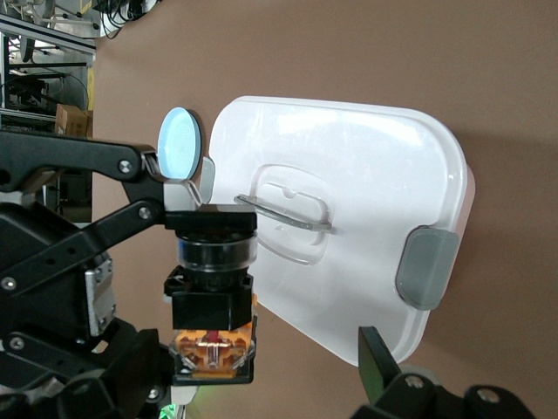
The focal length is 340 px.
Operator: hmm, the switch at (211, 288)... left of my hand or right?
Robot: Left
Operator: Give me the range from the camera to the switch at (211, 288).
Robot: 14.3 centimeters
